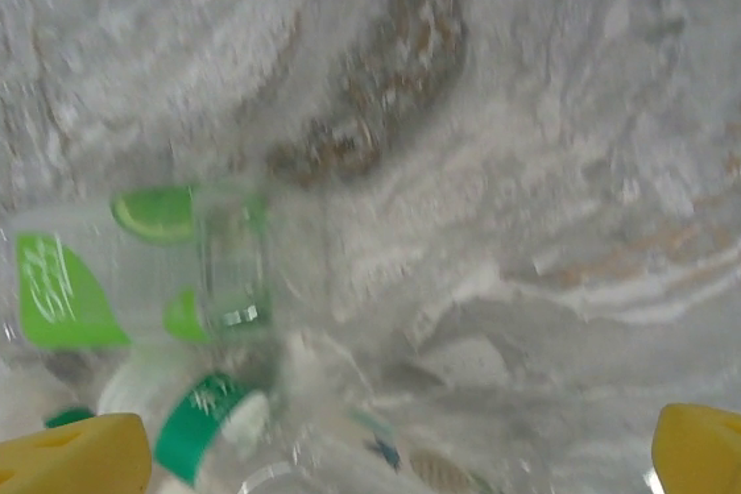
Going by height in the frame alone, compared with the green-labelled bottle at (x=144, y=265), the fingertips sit lower.
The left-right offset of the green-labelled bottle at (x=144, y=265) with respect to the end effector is 8.3 cm to the left.
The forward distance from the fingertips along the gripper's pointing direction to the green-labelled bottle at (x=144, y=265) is 7.9 cm.
